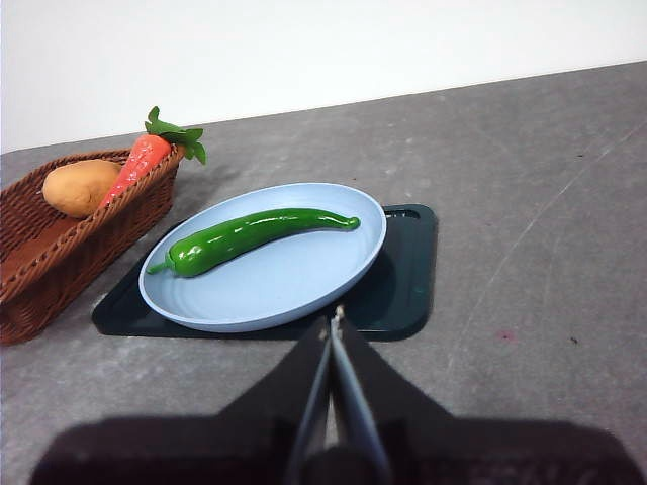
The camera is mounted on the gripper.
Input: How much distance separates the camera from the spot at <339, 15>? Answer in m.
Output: The spot at <339, 15> sits about 0.676 m away.
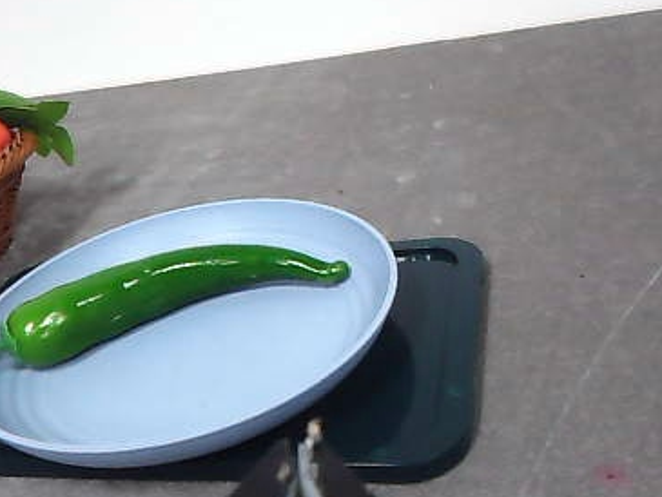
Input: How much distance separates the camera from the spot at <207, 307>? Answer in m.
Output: The spot at <207, 307> sits about 0.403 m away.
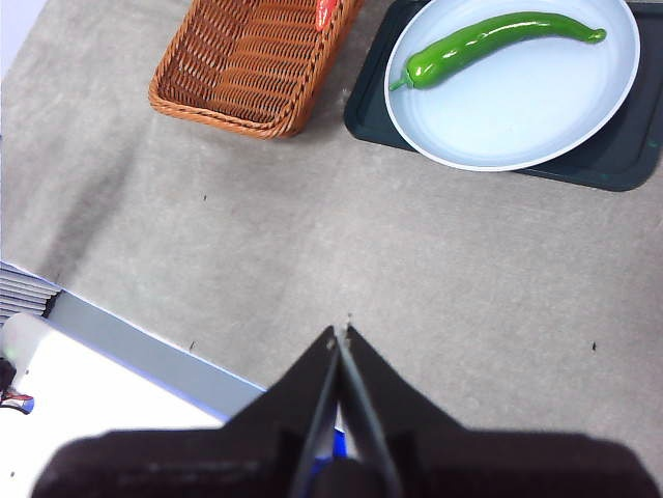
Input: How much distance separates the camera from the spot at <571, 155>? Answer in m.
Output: The spot at <571, 155> sits about 0.373 m away.
